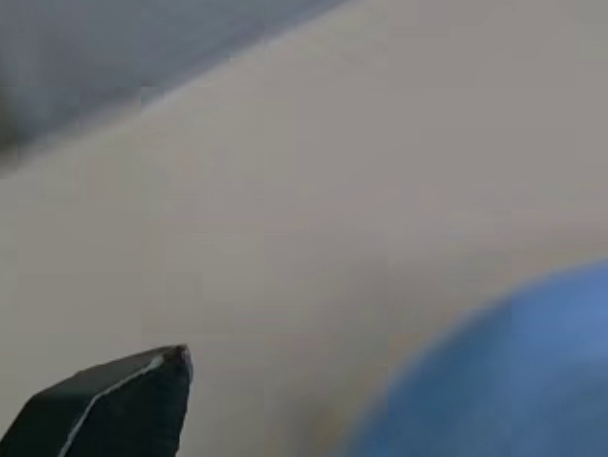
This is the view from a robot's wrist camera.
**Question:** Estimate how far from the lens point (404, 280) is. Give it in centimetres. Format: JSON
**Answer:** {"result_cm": 18.5}

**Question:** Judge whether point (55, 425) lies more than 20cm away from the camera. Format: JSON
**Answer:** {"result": false}

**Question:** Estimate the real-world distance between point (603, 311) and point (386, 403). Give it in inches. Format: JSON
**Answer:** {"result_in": 2.1}

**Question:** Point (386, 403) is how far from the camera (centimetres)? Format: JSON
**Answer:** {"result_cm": 14.3}

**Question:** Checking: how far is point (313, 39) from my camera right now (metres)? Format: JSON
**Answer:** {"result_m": 0.300}

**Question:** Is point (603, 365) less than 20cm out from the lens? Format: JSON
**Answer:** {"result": true}

